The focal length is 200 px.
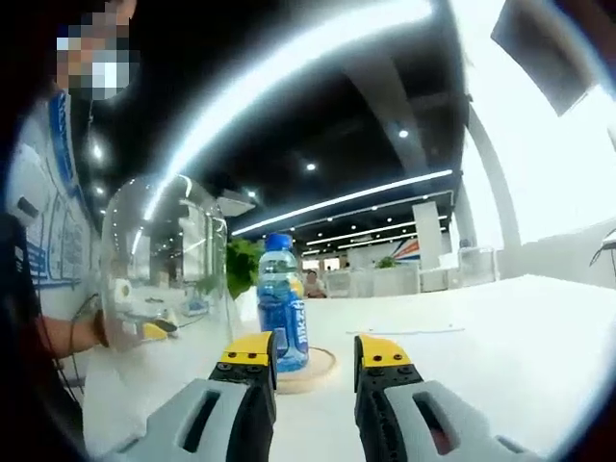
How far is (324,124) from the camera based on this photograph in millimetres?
2485

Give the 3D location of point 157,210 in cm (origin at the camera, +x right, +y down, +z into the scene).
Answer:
(-14.5, -2.5, 14.2)

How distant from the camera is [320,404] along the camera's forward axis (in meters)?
0.178

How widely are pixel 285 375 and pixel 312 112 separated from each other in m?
2.693

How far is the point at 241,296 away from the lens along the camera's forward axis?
66.5cm

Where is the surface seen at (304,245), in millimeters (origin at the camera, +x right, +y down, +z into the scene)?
(-314, 222, 5313)

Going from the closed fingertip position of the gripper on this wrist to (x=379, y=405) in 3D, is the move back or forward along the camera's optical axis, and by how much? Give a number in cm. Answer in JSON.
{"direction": "back", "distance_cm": 7.8}

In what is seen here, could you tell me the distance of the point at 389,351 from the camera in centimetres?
8.1

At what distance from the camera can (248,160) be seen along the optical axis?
2991 millimetres

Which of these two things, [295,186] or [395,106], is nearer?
[395,106]

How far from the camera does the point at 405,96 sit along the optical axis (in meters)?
1.963

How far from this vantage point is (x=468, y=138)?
227.7cm

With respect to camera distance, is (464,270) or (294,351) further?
(464,270)

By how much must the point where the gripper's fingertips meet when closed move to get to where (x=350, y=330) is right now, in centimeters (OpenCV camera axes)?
(8.0, 19.3, 37.1)

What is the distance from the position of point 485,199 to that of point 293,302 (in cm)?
337.8

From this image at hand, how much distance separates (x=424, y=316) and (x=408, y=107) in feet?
8.922

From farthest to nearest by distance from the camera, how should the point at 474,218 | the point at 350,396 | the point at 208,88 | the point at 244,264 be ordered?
the point at 474,218
the point at 208,88
the point at 244,264
the point at 350,396

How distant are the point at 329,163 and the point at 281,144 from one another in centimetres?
91.4

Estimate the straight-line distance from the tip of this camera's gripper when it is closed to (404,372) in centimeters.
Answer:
6.8

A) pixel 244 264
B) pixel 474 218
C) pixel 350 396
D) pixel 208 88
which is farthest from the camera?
pixel 474 218

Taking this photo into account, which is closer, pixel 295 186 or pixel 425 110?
pixel 425 110

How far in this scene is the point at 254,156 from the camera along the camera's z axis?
2925 millimetres

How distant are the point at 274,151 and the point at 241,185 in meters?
1.120

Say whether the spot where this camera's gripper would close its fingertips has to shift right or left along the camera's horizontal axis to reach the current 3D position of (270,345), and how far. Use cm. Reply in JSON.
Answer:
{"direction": "left", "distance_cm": 3.3}

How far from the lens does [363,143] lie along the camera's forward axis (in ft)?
9.442

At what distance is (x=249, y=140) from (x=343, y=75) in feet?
5.136

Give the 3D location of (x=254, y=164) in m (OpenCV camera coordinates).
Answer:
(-1.025, -1.211, 3.105)
